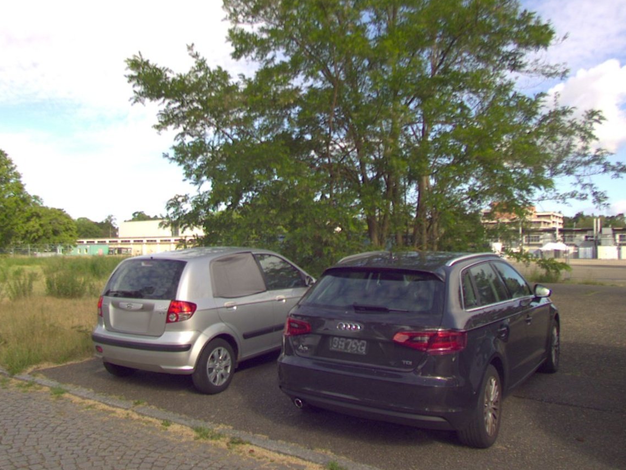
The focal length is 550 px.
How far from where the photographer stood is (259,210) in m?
11.4

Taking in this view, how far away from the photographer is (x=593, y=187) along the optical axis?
597 inches

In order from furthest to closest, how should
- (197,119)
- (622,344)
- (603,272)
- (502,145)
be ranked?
(603,272) > (502,145) > (197,119) > (622,344)

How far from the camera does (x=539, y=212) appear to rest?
12.2 m

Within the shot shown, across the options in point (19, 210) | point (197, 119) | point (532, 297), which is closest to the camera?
point (532, 297)

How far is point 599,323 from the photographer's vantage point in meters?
10.0

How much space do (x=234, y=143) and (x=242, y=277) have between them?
3857 mm

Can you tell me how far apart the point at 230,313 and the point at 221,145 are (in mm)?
4309

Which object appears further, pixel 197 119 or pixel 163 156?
pixel 163 156

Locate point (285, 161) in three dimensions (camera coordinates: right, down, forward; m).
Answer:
(-0.51, -1.26, 9.71)

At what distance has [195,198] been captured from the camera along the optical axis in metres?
12.1

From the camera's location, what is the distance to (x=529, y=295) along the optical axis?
19.4ft

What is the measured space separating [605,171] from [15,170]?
57120mm

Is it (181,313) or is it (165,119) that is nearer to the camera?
(181,313)

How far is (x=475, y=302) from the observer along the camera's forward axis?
14.2 feet

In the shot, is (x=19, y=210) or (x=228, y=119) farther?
(x=19, y=210)

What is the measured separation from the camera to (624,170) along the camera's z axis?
1372 cm

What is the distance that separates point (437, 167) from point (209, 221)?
4561 mm

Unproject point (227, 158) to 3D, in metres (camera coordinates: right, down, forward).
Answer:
(-1.47, -1.27, 9.32)

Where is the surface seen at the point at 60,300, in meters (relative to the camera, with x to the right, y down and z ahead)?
(-7.13, 1.80, 14.92)

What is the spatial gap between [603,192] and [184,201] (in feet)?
35.1

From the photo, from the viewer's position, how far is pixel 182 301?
542 cm

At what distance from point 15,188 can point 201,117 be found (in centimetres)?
5194
